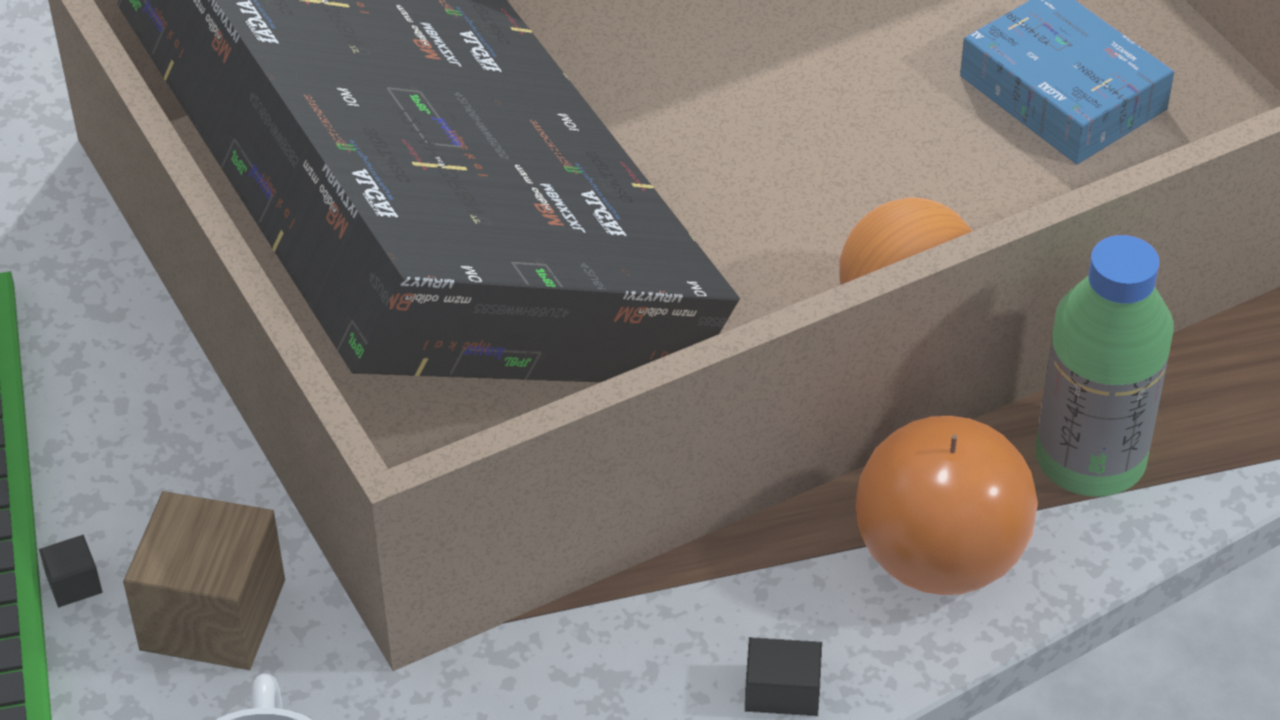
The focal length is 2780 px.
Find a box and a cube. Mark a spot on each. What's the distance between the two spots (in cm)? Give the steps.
Box: at (1066, 75), depth ≈ 147.7 cm
Cube: at (70, 571), depth ≈ 127.1 cm
Offset in the image plane ≈ 54.7 cm
Depth offset = 147.7 - 127.1 = 20.6 cm
Distance = sqrt(offset in the image plane^2 + depth offset^2) = sqrt(54.7^2 + 20.6^2) = 58.5 cm
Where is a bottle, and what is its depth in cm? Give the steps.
Position in the image: (1105, 372)
Opposite edges: (1049, 354), (1163, 376)
Span in the image = sqrt((1163 - 1049)^2 + (376 - 354)^2) = 116 px
Physical span ≈ 5.2 cm
Distance = focal length * physical span / span in the image = 2780 * 5.2 / 116 = 124.6 cm
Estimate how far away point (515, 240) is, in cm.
128.6
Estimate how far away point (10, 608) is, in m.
1.263
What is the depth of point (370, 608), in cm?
125.2
